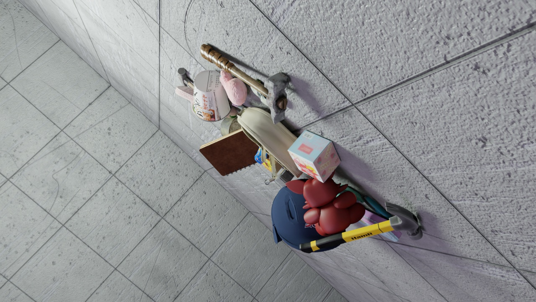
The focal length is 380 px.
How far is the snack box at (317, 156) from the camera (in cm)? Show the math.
Edge pixels: (294, 141), (334, 171)
Actual size ≈ 13.0 cm
Apparent size = √((334 − 294)² + (171 − 141)²) = 50 px
Distance from the camera = focal length × actual size / apparent size = 380 × 13.0 / 50 = 98.8 cm
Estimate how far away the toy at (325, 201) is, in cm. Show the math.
Edge pixels: (310, 178), (338, 233)
Actual size ≈ 17.1 cm
Apparent size = √((338 − 310)² + (233 − 178)²) = 62 px
Distance from the camera = focal length × actual size / apparent size = 380 × 17.1 / 62 = 104.8 cm
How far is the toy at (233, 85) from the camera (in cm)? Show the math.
Edge pixels: (223, 69), (240, 105)
Actual size ≈ 11.2 cm
Apparent size = √((240 − 223)² + (105 − 69)²) = 40 px
Distance from the camera = focal length × actual size / apparent size = 380 × 11.2 / 40 = 106.4 cm
